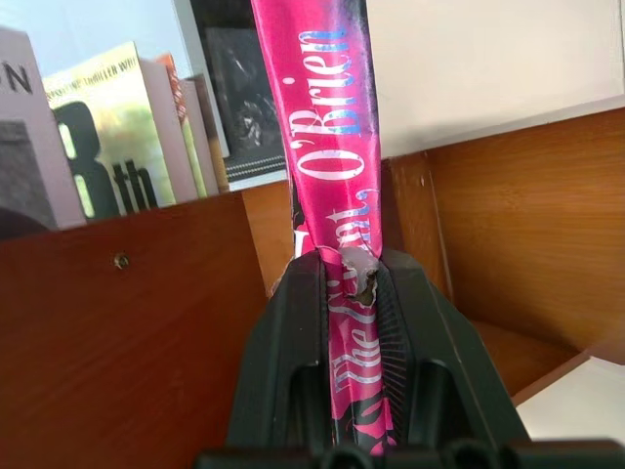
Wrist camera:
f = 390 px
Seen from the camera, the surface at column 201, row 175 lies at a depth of 0.418 m.
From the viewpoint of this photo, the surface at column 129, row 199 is 0.364 m away.
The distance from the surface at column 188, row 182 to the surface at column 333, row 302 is 0.336 m.
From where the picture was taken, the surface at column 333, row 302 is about 0.093 m away.
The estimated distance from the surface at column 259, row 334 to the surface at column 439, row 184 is 0.295 m.
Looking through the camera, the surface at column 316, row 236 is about 0.091 m away.
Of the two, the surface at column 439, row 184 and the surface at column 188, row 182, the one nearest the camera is the surface at column 439, row 184.
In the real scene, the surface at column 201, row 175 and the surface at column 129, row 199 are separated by 0.082 m, point to point.
